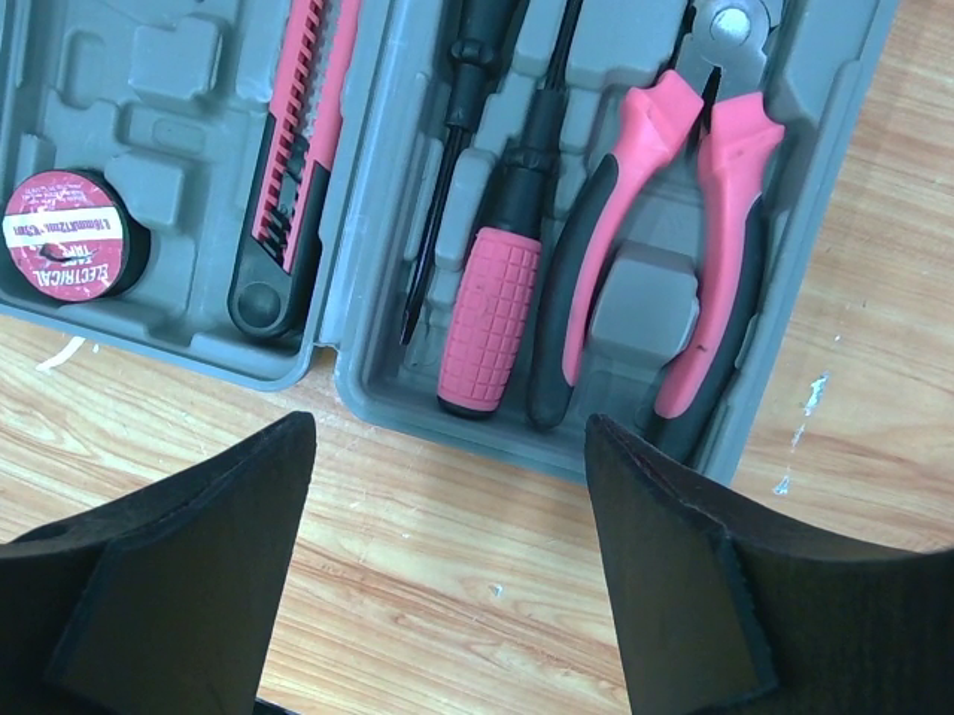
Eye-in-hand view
**Does the pink ribbed handle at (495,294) fall inside a 4 cm band around the gripper's pointing axis? (Note: this means at most that distance away.)**
Yes.

**Compared with the pink ribbed handle, is the grey plastic tool case at (143,93) down or up in the picture?**
Up.

**With the gripper not moving, is it right or left that the grey plastic tool case at (143,93) must go in the image to align with it?**
Right.

**Relative to the black screwdriver at (488,51), where is the pink label at (61,222) along the camera's left/right, up/down and forward/back axes? Report lengths in centimeters.**
13.8 cm to the left, 4.3 cm down, 2.4 cm forward.

